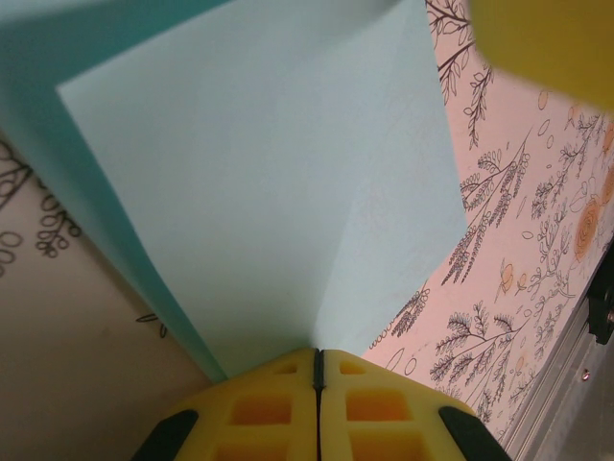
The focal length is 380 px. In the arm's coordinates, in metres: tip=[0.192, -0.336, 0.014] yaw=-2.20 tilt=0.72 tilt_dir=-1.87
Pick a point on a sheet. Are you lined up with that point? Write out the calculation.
Sheet: pixel (269, 192)
Where the gripper would land, going straight down: (315, 366)
Gap right in the picture ~ -0.012 m
Gap up in the picture ~ 0.046 m
Picture right, in the arm's axes = (cos(yaw), sin(yaw)) = (cos(-2.20), sin(-2.20)) = (-0.589, -0.808)
Picture up, in the arm's axes = (-sin(yaw), cos(yaw)) = (0.808, -0.589)
Move = gap right * picture right + gap up * picture up = -0.012 * (-0.589, -0.808) + 0.046 * (0.808, -0.589) = (0.044, -0.017) m
Target = tip + move = (0.192, -0.336) + (0.044, -0.017) = (0.236, -0.353) m
Distance to move = sqrt(0.044**2 + (-0.017)**2) = 0.047 m
Lined up (within 0.02 m)? 0.047 >= 0.02, so no
